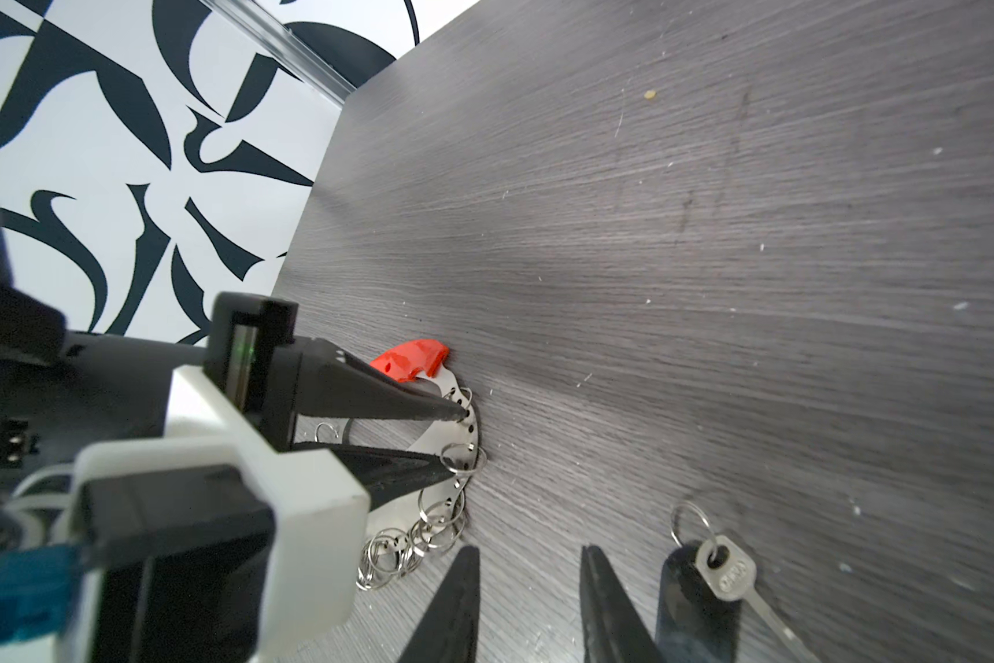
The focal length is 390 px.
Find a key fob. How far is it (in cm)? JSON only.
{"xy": [699, 621], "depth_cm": 11.8}
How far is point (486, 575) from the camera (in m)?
0.177
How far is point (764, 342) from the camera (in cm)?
13.1
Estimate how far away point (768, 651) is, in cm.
10.8
